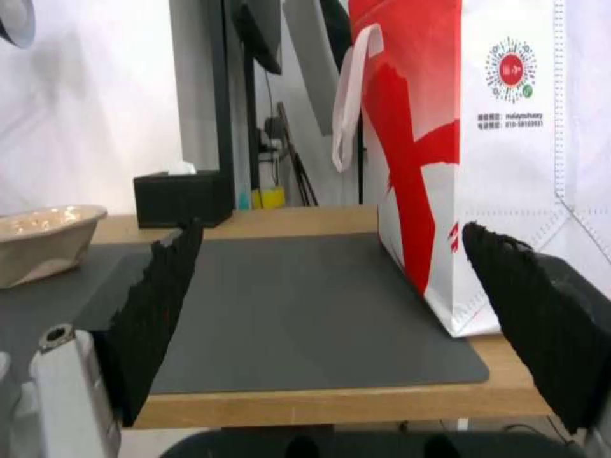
Question: Work out which of the beige shallow pulp bowl located at (42, 237) and the red-and-white takeout bag located at (471, 145) is closer to the camera.
Answer: Looks like the red-and-white takeout bag.

Question: Is the distance from the camera to the surface at (116, 294) smaller than the distance from the camera to the surface at (292, 137)?
Answer: yes

Question: Estimate how far from the lens the surface at (505, 70) is.
Answer: The depth is 27.7 centimeters.

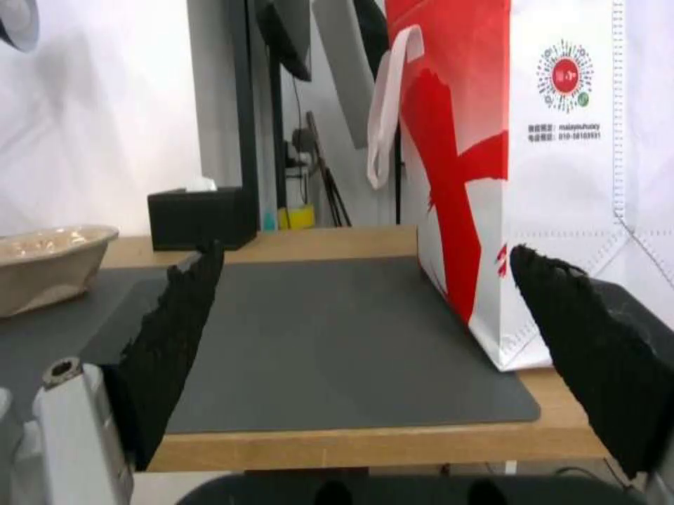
Question: Work out which of the pulp bowl located at (49, 262) and the mat located at (316, 337) is closer to the camera.
Answer: Looks like the mat.

Question: Is the distance from the camera to the surface at (462, 255) smaller than the distance from the camera to the takeout bag located at (533, 156)?
Answer: no

Question: Estimate how far from the lens the surface at (606, 407) is.
Answer: The depth is 8.2 centimeters.

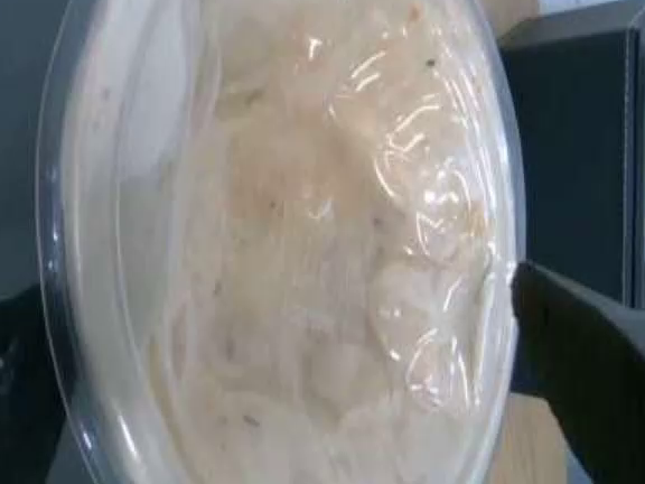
Question: Work out which of the surface at (381, 212) and the surface at (482, 455) is closer to the camera.
Answer: Looks like the surface at (381, 212).

Question: Is the distance from the camera to the surface at (561, 133) smaller than the distance from the camera to the surface at (207, 5)?
Answer: no

Question: Estimate how far from the lens the surface at (384, 461) is.
Answer: The depth is 19.1 centimeters.

